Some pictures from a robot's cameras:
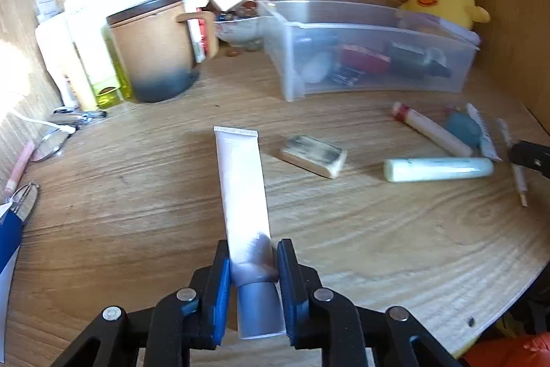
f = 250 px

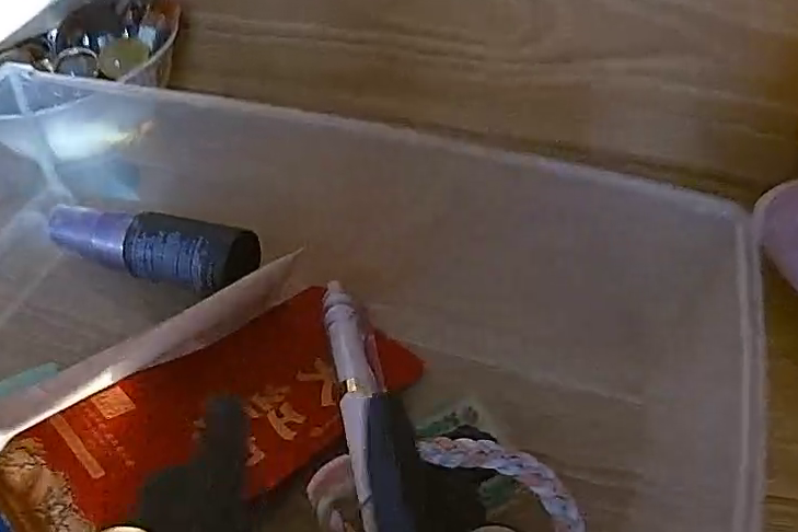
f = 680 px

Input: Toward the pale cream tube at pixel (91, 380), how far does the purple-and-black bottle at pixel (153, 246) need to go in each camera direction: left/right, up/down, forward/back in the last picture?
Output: Left 0.009 m, down 0.038 m, back 0.046 m
